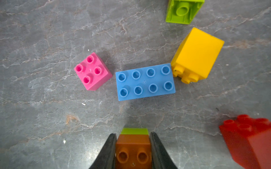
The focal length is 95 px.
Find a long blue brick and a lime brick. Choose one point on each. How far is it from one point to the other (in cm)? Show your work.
Long blue brick: at (145, 81), depth ≈ 10.8 cm
Lime brick: at (134, 131), depth ≈ 11.0 cm
Offset across the image ≈ 5.5 cm
Depth offset = 11.0 - 10.8 = 0.2 cm
Total distance = sqrt(offset across the image^2 + depth offset^2) = sqrt(5.5^2 + 0.2^2) = 5.5 cm
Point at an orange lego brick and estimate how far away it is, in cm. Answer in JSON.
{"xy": [132, 146], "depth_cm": 8.1}
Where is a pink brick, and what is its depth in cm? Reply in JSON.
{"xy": [92, 71], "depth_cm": 11.4}
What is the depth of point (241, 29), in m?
0.121
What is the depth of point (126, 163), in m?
0.079
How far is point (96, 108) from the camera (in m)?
0.128
